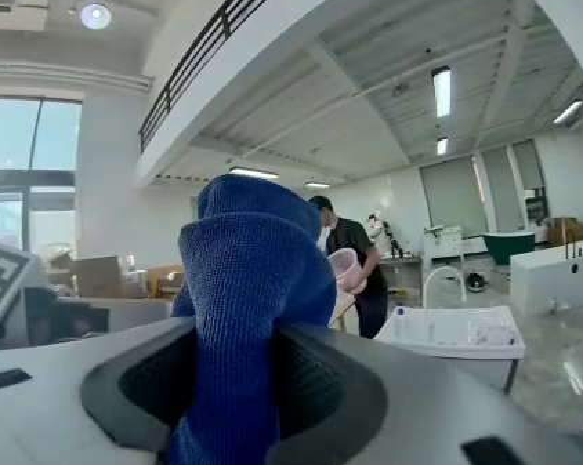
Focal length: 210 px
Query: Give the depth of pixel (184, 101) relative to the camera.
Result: 1.79 m.
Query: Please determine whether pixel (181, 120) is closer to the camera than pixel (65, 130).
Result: Yes.
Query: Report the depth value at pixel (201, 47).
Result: 1.78 m.
